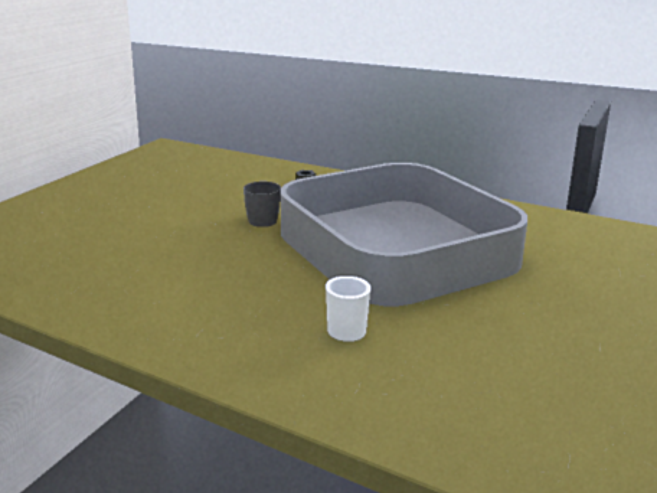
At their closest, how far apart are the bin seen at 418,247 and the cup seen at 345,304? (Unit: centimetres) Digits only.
4.3
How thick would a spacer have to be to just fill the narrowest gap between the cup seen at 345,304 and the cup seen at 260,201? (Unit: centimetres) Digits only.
27.2
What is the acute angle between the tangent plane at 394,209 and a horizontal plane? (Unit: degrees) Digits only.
0
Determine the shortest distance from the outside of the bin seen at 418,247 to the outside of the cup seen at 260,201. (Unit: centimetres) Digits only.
1.0
